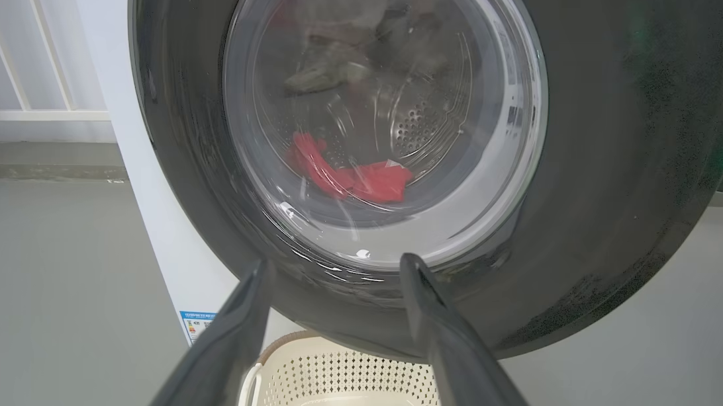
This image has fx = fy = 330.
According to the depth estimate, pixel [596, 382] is 59 cm from the camera.
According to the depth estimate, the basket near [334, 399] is 52 cm from the camera.
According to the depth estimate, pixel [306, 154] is 47 cm from the camera.
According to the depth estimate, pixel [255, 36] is 34 cm from the camera.
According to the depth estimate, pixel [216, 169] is 37 cm from the camera.
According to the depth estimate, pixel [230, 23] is 33 cm from the camera.
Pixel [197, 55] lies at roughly 32 cm from the camera.
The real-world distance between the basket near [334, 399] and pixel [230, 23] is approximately 55 cm.
